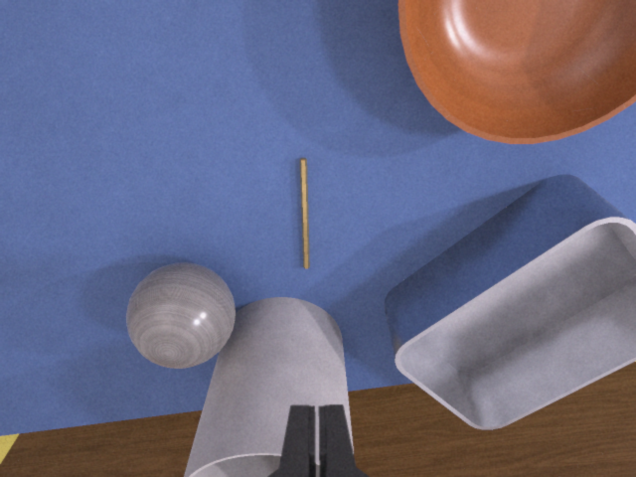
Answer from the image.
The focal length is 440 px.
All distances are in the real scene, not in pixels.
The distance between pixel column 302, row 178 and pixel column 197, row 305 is 3.8 in.
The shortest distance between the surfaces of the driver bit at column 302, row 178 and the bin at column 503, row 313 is 2.4 in.
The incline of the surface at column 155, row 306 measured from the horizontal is 50°.
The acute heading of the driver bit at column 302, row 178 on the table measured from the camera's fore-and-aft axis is 0°.
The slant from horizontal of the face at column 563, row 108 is 59°.
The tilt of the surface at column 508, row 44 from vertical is 90°.
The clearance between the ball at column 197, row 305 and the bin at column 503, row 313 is 4.1 in.
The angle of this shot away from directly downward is 32°.
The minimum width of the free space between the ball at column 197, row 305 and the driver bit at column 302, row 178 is 2.0 in.
